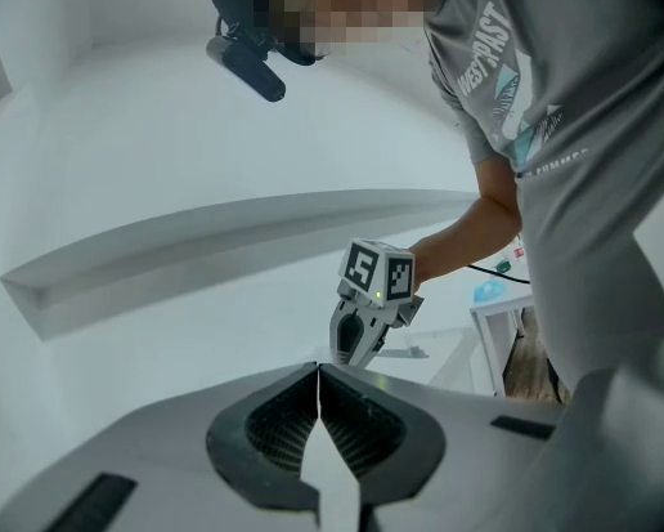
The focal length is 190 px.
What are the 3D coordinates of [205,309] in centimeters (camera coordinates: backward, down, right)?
(-45.4, 11.9, -33.8)

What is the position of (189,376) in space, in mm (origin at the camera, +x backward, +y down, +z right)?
(-391, 292, -365)

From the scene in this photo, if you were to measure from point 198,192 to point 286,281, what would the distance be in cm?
34.8

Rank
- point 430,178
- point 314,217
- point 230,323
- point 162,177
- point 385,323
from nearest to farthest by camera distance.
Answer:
1. point 385,323
2. point 162,177
3. point 230,323
4. point 314,217
5. point 430,178

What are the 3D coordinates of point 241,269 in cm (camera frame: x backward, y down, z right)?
(-52.8, 1.1, -26.3)

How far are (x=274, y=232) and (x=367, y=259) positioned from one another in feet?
1.462

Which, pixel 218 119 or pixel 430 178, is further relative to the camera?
pixel 430 178

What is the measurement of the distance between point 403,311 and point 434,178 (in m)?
1.150

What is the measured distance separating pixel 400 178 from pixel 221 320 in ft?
3.035

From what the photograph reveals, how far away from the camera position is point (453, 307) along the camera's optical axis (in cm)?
98.4

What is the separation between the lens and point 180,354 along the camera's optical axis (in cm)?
39.4

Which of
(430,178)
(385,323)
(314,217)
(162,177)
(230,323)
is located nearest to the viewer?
(385,323)

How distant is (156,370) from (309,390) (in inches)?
21.44

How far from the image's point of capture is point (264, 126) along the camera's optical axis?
52.3 centimetres

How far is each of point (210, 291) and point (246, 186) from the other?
300 millimetres

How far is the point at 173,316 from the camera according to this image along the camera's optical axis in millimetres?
408

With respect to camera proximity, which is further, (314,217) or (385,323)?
(314,217)

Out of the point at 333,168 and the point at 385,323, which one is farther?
the point at 333,168

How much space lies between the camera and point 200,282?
1.518 feet

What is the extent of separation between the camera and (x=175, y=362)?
0.383 metres

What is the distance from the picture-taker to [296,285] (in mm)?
602

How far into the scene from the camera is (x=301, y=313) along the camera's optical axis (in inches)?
23.13

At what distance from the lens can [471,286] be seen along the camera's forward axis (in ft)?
3.799
